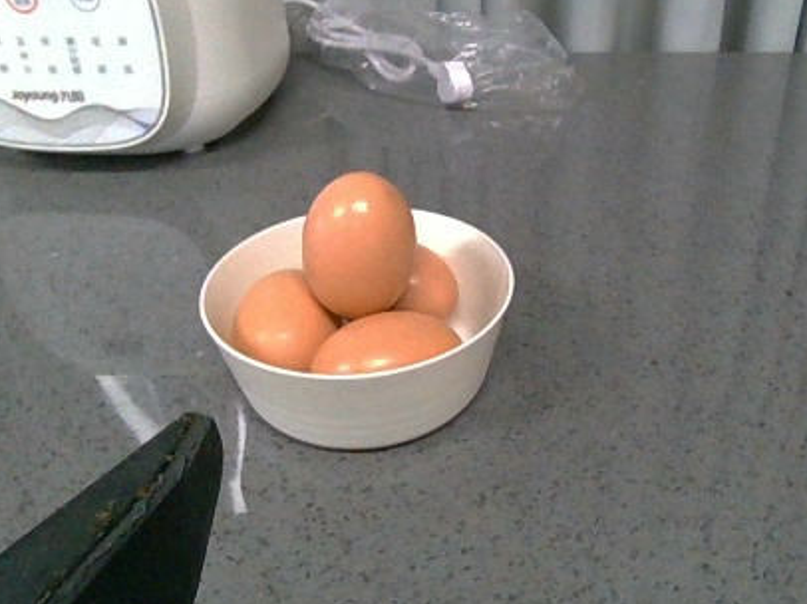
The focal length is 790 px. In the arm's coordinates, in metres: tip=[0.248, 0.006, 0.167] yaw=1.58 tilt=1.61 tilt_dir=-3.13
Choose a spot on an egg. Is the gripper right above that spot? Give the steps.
Egg: pixel (360, 243)
Spot straight below the gripper: below the image
Gap right in the image ≈ -0.046 m
Gap up in the image ≈ 0.172 m
Image right, in the arm's axes = (cos(yaw), sin(yaw)) = (cos(1.58), sin(1.58)) = (-0.009, 1.000)
Image up, in the arm's axes = (-sin(yaw), cos(yaw)) = (-1.000, -0.009)
Move = gap right * image right + gap up * image up = -0.046 * (-0.009, 1.000) + 0.172 * (-1.000, -0.009) = (-0.172, -0.048) m
Goal = tip + move = (0.248, 0.006) + (-0.172, -0.048) = (0.076, -0.042) m
Length of the move = sqrt((-0.172)^2 + (-0.048)^2) = 0.179 m
Lined up (within 0.02 m)? 0.179 >= 0.02, so no
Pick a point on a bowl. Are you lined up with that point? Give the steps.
Bowl: pixel (350, 404)
Spot straight below the gripper: below the image
Gap right in the image ≈ -0.048 m
Gap up in the image ≈ 0.131 m
Image right, in the arm's axes = (cos(yaw), sin(yaw)) = (cos(1.58), sin(1.58)) = (-0.009, 1.000)
Image up, in the arm's axes = (-sin(yaw), cos(yaw)) = (-1.000, -0.009)
Move = gap right * image right + gap up * image up = -0.048 * (-0.009, 1.000) + 0.131 * (-1.000, -0.009) = (-0.131, -0.049) m
Goal = tip + move = (0.248, 0.006) + (-0.131, -0.049) = (0.117, -0.043) m
Length of the move = sqrt((-0.131)^2 + (-0.049)^2) = 0.140 m
Lined up (within 0.02 m)? 0.140 >= 0.02, so no
